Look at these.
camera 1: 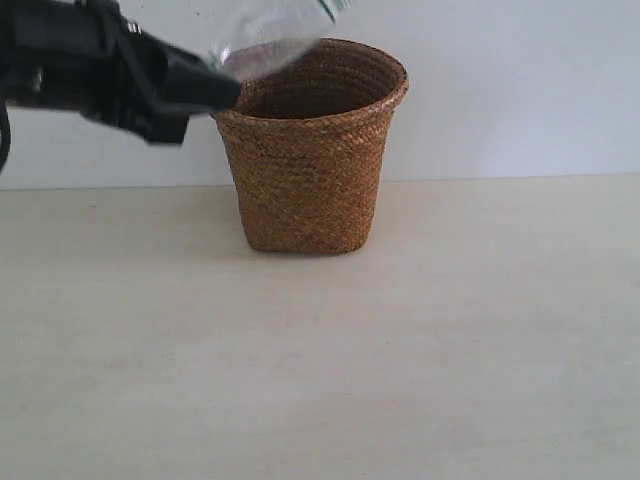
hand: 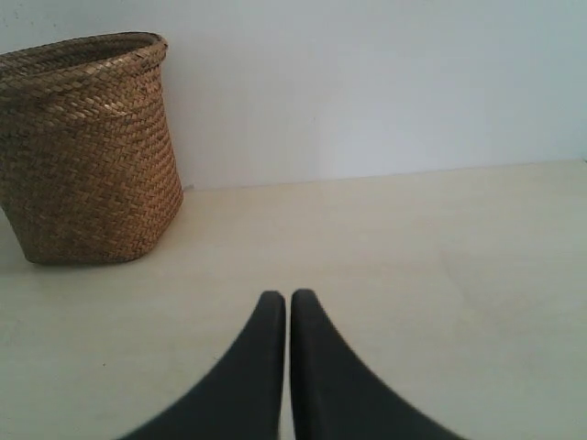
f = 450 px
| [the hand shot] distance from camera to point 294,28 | 0.566 m |
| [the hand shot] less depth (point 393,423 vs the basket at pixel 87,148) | point 393,423 |
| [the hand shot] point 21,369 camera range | 0.384 m |
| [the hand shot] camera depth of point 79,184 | 0.457 m |
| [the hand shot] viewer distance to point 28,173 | 0.448 m |
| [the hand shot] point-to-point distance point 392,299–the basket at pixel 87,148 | 0.324 m |
